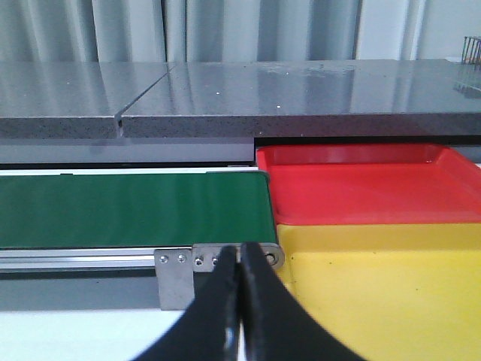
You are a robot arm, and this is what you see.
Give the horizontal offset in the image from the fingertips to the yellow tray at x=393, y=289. 14.9 centimeters to the right
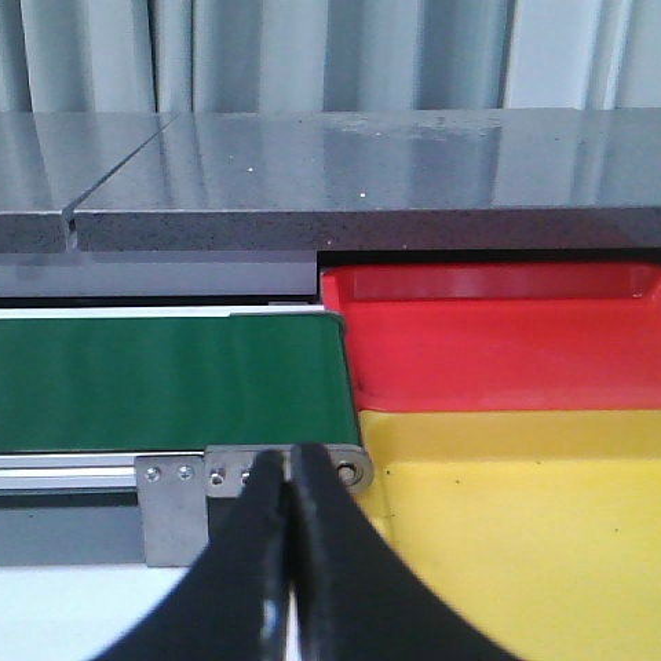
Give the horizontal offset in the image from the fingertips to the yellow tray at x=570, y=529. 14.8 centimeters to the right
